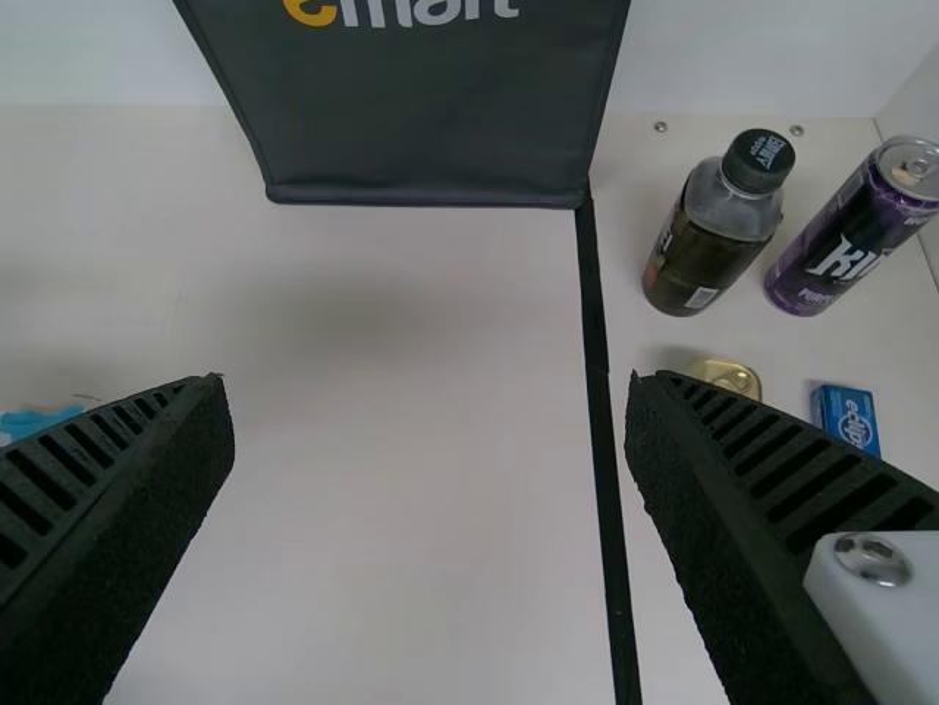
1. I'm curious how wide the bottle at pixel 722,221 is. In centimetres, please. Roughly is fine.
7
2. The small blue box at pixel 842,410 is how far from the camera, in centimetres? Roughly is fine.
43
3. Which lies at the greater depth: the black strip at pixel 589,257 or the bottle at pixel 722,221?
black strip
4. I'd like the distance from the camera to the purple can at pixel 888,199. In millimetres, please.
366
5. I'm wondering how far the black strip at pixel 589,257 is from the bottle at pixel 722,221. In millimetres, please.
150
